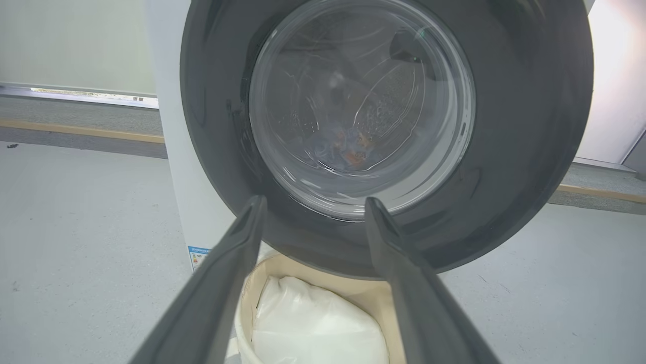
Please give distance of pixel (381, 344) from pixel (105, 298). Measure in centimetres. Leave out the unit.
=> 67.2
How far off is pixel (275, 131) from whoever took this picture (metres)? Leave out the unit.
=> 0.438
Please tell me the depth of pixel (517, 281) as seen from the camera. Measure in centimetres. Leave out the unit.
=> 75.9
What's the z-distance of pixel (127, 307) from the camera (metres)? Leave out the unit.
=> 0.592
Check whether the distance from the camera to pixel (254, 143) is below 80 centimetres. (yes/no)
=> yes
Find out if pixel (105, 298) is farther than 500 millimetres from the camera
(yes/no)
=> yes
